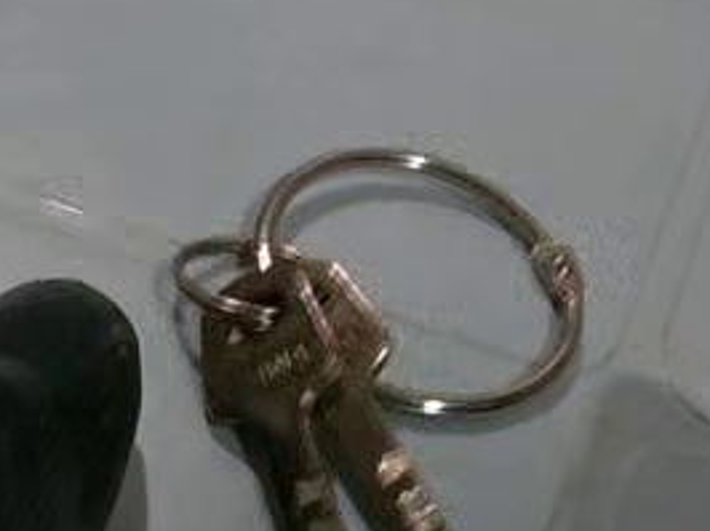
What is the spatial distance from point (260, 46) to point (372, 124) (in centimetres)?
2.3

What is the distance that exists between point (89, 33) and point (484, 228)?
6.6 centimetres

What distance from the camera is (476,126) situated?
0.164m

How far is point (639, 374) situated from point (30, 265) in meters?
0.074

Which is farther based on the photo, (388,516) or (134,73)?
(134,73)

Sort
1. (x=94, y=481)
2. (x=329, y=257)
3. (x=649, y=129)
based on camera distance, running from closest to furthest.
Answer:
(x=94, y=481) → (x=329, y=257) → (x=649, y=129)

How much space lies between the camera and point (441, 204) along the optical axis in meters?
0.149

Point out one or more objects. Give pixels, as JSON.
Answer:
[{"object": "ring", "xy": [423, 284]}]

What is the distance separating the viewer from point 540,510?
115 mm

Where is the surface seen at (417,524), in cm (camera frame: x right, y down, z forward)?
(0.6, 2.5, 10.6)

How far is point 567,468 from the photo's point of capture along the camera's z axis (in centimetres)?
12.0

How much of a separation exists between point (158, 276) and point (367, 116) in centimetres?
4.6

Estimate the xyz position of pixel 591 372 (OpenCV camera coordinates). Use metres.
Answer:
(0.029, 0.013, 0.132)

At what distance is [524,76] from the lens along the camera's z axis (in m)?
0.178

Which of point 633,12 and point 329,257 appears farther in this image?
point 633,12

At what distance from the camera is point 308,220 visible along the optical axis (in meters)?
0.141

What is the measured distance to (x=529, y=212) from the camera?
0.498 feet

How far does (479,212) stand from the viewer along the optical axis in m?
0.150
